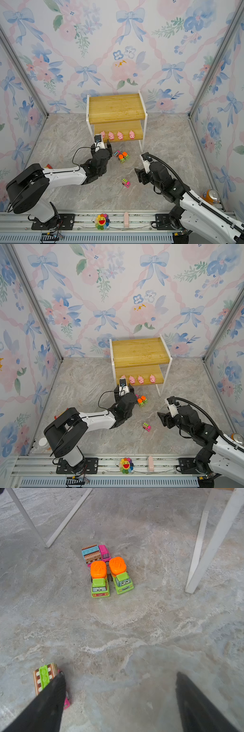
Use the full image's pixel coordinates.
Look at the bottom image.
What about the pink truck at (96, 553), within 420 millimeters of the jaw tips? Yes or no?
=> Yes.
